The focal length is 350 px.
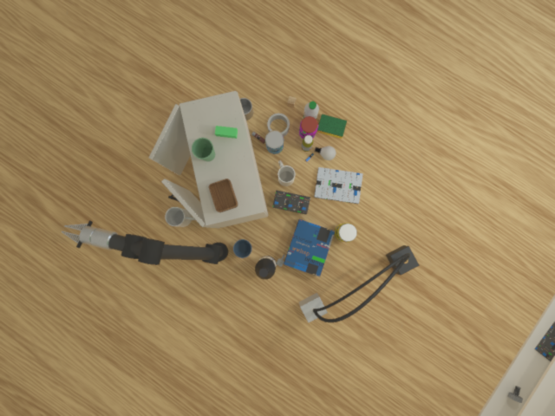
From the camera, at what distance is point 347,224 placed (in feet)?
4.426

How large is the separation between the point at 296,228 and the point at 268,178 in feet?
0.813

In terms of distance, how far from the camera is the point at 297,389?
1411 millimetres

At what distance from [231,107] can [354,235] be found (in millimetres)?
662

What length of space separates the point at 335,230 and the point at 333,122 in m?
0.454

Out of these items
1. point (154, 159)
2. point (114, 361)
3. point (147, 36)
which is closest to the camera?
point (154, 159)

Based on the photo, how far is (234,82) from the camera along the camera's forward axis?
151.0cm

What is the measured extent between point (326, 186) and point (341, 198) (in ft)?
0.255

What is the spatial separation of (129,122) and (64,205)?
1.480 feet

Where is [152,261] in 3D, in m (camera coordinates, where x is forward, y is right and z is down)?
(0.978, -0.355, 0.151)

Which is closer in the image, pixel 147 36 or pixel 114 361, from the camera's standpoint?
pixel 114 361

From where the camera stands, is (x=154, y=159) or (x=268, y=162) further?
(x=268, y=162)

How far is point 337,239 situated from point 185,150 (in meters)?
0.728

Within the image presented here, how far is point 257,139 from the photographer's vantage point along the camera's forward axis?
1490 millimetres

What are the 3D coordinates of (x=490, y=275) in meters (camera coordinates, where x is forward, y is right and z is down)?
(1.438, 0.887, 0.280)

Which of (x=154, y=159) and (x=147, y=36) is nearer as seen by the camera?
(x=154, y=159)

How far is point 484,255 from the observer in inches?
56.86

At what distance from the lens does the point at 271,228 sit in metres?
1.461

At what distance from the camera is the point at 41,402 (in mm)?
1417

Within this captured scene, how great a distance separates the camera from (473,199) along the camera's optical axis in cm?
146.2

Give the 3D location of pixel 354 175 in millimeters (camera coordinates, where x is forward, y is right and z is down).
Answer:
(1453, 323, -137)

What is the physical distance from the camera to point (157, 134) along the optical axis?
1.496 metres

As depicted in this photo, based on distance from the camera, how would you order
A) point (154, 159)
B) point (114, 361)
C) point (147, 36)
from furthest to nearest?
point (147, 36)
point (114, 361)
point (154, 159)
